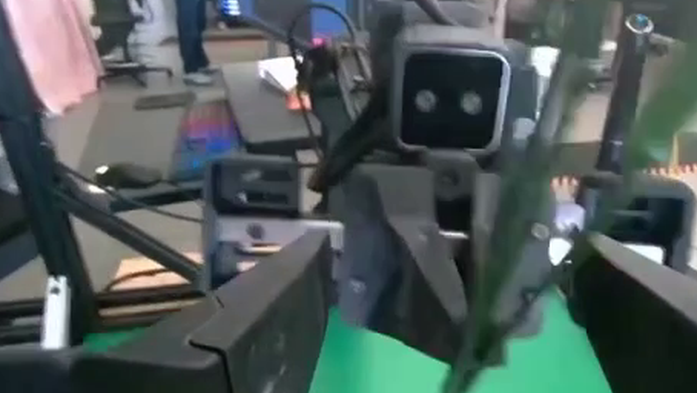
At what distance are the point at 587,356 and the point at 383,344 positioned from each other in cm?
29.2

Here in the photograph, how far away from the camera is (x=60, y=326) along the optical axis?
0.708m

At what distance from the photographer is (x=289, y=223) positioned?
0.711ft

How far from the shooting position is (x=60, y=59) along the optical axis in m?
4.270

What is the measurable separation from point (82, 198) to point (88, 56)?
452.8 cm

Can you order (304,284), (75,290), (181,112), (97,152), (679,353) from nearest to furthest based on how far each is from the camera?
(679,353), (304,284), (75,290), (97,152), (181,112)

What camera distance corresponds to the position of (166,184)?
1.030m

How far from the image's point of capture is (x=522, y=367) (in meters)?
0.668

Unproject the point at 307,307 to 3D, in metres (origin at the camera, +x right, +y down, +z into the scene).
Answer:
(-0.007, 0.020, 0.090)

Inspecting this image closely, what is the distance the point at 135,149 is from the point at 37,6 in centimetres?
376.6

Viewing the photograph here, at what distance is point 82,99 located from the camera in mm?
4465

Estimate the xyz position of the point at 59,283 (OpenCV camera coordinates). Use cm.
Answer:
(-38.3, 11.4, 71.5)

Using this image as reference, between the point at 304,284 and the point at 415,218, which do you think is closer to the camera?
the point at 304,284

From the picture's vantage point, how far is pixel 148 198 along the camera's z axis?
1015 millimetres

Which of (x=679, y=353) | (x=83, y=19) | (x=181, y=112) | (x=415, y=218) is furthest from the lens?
(x=83, y=19)

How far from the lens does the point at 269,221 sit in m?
0.217

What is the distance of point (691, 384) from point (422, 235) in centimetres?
11.2

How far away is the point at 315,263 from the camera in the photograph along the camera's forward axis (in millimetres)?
93

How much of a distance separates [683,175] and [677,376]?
361.3 centimetres

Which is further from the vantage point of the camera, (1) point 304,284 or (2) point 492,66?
(2) point 492,66

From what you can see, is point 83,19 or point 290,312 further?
point 83,19

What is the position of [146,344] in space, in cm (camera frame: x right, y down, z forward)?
(-2.4, 1.8, 6.5)

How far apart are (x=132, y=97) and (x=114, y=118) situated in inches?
7.16
